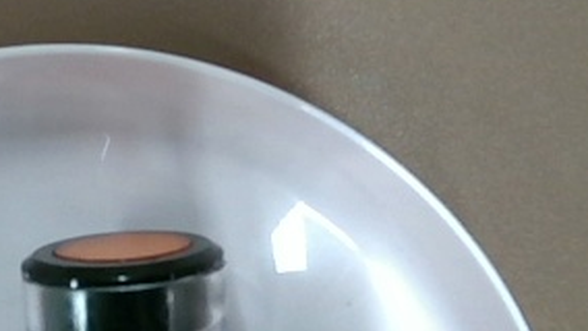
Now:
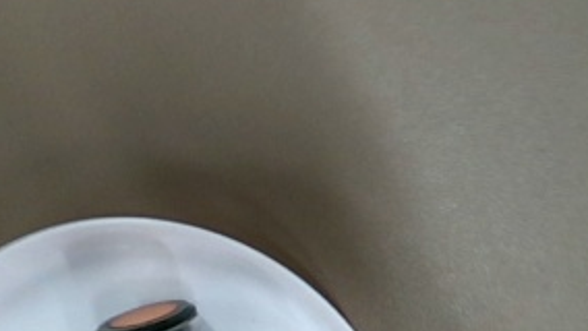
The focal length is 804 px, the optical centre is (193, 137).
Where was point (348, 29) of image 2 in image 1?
out of view
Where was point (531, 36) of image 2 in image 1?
out of view
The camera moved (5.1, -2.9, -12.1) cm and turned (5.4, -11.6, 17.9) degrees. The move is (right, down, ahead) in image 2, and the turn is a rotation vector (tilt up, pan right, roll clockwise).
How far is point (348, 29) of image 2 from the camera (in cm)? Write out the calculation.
In image 1: out of view, so can't triangulate
Depth by eye ≈ 26.6 cm
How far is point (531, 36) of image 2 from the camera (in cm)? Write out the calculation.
In image 1: out of view, so can't triangulate
Depth by eye ≈ 25.6 cm
